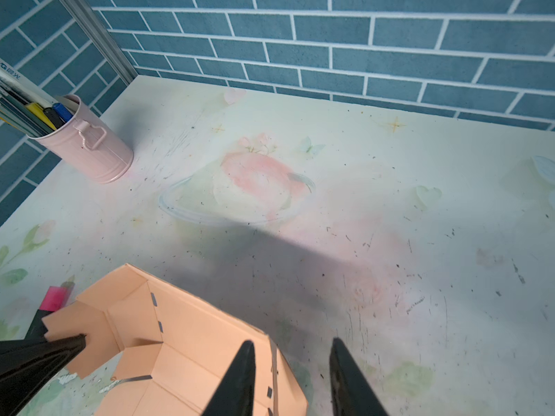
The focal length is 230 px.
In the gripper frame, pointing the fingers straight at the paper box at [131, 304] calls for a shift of 15.6 centimetres left and 9.0 centimetres down.
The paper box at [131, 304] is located 21.1 centimetres from the end effector's fingertips.
